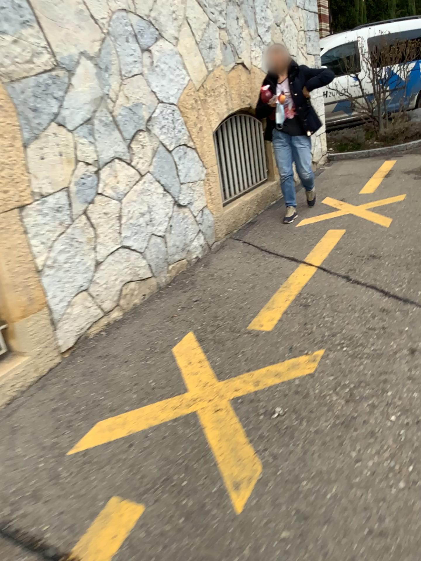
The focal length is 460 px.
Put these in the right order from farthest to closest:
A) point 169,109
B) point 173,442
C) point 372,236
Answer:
point 372,236
point 169,109
point 173,442

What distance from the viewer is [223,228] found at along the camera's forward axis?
166 inches

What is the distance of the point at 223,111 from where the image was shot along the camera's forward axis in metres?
4.15

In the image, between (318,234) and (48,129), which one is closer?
(48,129)

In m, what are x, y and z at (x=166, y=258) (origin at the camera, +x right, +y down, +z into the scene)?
(-0.32, -0.12, 3.44)

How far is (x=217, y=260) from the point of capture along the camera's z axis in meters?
3.72

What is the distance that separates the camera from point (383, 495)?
149 centimetres

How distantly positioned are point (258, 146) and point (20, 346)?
3469 mm

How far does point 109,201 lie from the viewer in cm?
288

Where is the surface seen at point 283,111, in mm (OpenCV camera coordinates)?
(653, -1448, 4125)

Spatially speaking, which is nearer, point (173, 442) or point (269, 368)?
point (173, 442)

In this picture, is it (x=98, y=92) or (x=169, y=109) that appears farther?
(x=169, y=109)

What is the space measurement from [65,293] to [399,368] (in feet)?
5.78

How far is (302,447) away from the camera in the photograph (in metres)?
1.74

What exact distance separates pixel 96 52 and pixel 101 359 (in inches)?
69.6

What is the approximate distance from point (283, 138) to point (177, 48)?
1277 millimetres

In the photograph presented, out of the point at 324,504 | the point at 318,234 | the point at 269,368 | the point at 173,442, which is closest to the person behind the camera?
the point at 324,504

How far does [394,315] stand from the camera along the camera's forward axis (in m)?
2.52

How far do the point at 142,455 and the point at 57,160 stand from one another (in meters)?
1.59

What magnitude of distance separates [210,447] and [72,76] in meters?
2.06

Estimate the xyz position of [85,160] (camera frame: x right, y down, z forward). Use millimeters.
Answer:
(-716, -661, 2676)

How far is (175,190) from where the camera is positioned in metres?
3.51

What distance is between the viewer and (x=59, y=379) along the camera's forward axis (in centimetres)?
241
